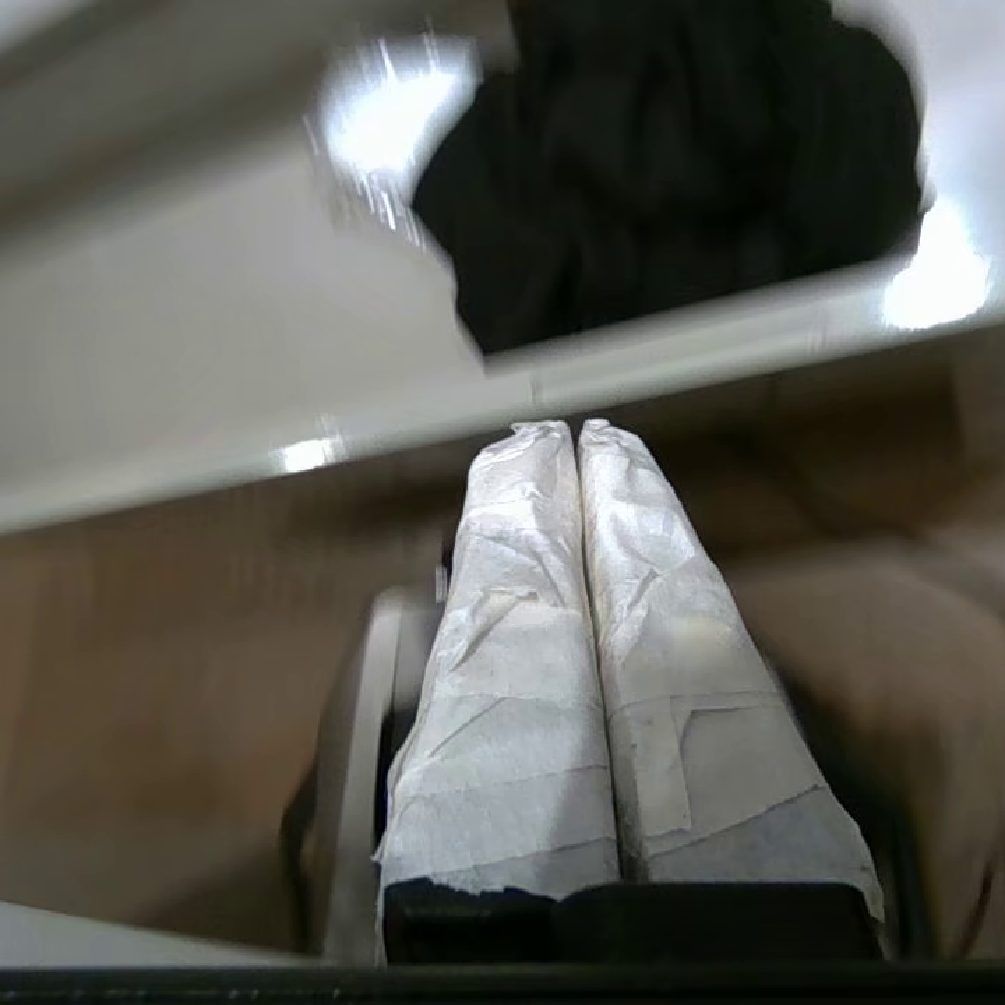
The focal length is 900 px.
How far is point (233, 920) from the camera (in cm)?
125.9
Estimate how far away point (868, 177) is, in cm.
43.1
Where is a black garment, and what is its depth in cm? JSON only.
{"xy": [674, 169], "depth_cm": 43.4}
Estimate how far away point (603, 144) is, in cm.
45.1
